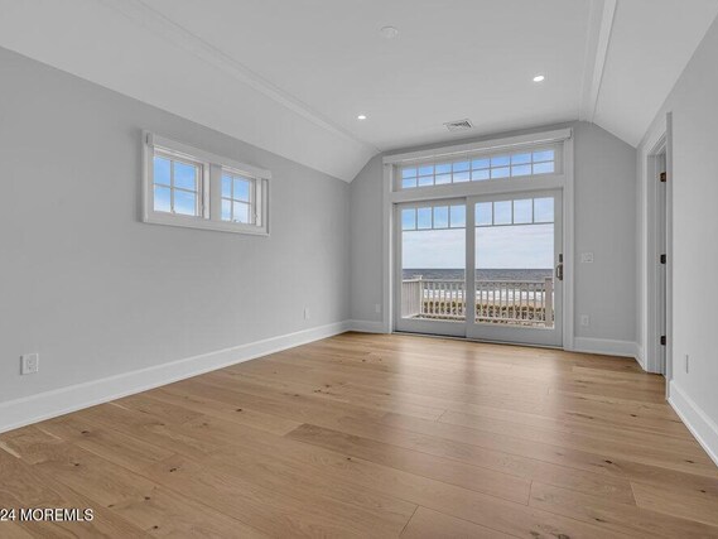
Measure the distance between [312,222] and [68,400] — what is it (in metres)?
3.12

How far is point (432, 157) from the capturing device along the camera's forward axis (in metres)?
5.01

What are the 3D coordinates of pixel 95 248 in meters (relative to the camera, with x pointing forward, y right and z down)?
(2.73, -1.90, -0.16)

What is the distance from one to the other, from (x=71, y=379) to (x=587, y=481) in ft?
10.3

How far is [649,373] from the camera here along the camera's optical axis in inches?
129

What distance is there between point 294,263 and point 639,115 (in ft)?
12.6

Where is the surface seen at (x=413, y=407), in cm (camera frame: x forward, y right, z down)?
(256, 38, 96)

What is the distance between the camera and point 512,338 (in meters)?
4.59

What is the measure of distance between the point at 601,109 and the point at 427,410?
11.3 ft

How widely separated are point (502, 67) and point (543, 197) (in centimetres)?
190

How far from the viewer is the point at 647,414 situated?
236 centimetres

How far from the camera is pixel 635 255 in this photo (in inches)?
151

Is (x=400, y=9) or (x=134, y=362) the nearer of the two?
(x=400, y=9)

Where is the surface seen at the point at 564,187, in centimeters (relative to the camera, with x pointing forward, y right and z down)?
(422, 242, -96)

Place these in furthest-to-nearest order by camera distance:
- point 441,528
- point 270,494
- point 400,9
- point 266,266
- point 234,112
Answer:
point 266,266 > point 234,112 > point 400,9 > point 270,494 > point 441,528

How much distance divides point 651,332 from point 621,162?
187 centimetres

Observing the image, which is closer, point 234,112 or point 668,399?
point 668,399

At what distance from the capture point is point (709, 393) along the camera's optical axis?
6.33ft

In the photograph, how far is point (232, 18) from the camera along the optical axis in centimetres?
251

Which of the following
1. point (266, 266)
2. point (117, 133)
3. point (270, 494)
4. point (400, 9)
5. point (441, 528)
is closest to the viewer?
point (441, 528)

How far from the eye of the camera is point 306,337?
15.8 ft

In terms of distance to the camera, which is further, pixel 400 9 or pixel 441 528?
pixel 400 9

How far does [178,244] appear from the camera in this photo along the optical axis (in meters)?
3.30
